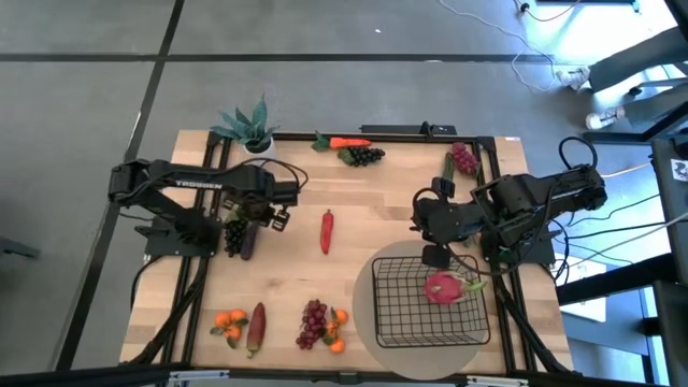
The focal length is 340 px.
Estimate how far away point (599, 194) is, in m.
0.64
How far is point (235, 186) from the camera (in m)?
0.73
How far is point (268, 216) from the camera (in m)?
0.93
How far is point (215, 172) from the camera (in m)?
0.72
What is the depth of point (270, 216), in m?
0.92
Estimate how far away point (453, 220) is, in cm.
55.4
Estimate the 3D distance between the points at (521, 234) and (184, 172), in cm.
81.6
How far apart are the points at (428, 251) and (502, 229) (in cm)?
15.4
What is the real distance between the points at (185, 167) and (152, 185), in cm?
7.1
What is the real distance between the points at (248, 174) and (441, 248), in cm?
43.4
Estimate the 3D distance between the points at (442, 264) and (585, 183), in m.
0.29
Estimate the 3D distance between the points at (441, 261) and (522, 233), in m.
0.34
